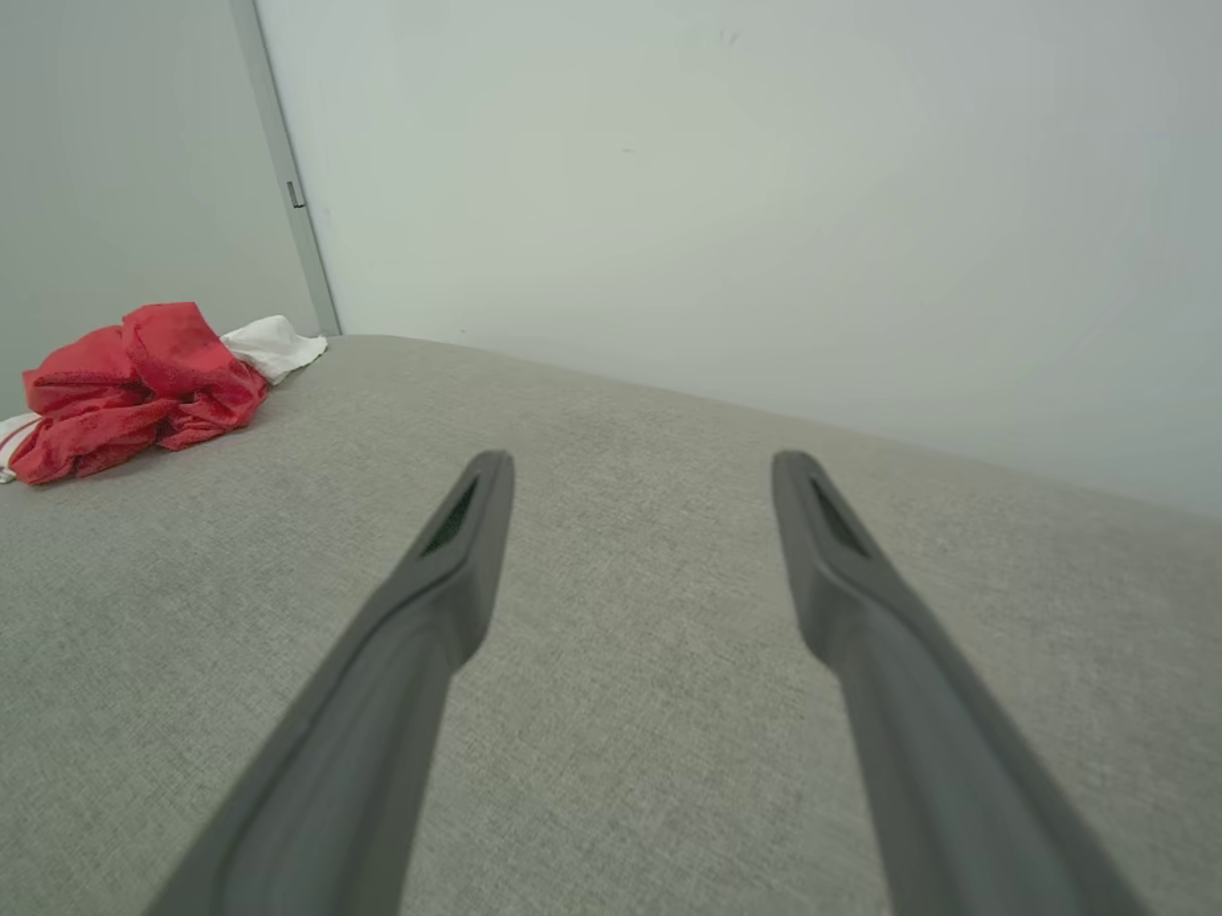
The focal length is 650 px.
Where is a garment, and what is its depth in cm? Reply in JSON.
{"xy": [150, 384], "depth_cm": 41.9}
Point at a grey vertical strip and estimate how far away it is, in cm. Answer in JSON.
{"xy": [321, 305], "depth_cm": 99.4}
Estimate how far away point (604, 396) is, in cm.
49.9
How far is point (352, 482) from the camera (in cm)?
37.6
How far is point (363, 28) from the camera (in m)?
0.747
